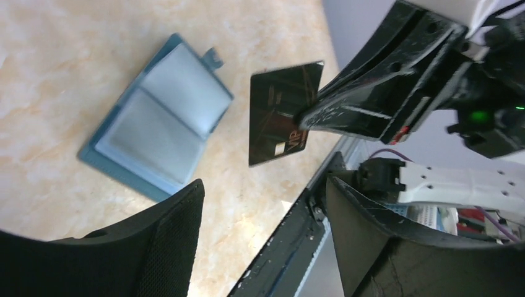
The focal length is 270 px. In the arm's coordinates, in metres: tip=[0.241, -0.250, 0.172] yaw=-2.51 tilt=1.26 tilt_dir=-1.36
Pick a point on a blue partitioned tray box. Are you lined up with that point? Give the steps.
Blue partitioned tray box: at (145, 146)
Going straight down, the gripper lands at: (131, 189)
Gap right in the image: about 0.003 m
Gap up in the image: about 0.038 m
Image right, in the arm's axes = (cos(yaw), sin(yaw)) = (cos(-2.51), sin(-2.51)) = (-0.807, -0.590)
Image up, in the arm's axes = (-sin(yaw), cos(yaw)) = (0.590, -0.807)
Move = gap right * image right + gap up * image up = 0.003 * (-0.807, -0.590) + 0.038 * (0.590, -0.807) = (0.020, -0.032) m
New position = tip + move = (0.241, -0.250) + (0.020, -0.032) = (0.261, -0.282) m
Length of the move = sqrt(0.020^2 + (-0.032)^2) = 0.038 m
Lined up (within 0.02 m)? 0.038 >= 0.02, so no
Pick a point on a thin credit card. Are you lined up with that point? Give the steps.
Thin credit card: at (283, 88)
Going straight down, the gripper lands at: (131, 189)
Gap right in the image: about 0.021 m
Gap up in the image: about 0.064 m
Image right, in the arm's axes = (cos(yaw), sin(yaw)) = (cos(-2.51), sin(-2.51)) = (-0.807, -0.590)
Image up, in the arm's axes = (-sin(yaw), cos(yaw)) = (0.590, -0.807)
Move = gap right * image right + gap up * image up = 0.021 * (-0.807, -0.590) + 0.064 * (0.590, -0.807) = (0.021, -0.064) m
New position = tip + move = (0.241, -0.250) + (0.021, -0.064) = (0.262, -0.314) m
Length of the move = sqrt(0.021^2 + (-0.064)^2) = 0.067 m
Lined up (within 0.02 m)? 0.067 >= 0.02, so no
